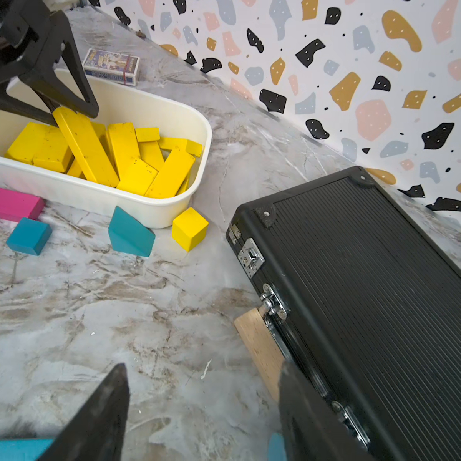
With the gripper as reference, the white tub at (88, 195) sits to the left.
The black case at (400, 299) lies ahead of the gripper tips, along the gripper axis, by 13.3 centimeters.
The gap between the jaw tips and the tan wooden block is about 17.1 centimeters.
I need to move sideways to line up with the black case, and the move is 18.6 centimeters to the right.
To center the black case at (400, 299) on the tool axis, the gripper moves 18.6 centimeters to the right and 7.9 centimeters down.
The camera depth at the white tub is 26.4 centimeters.
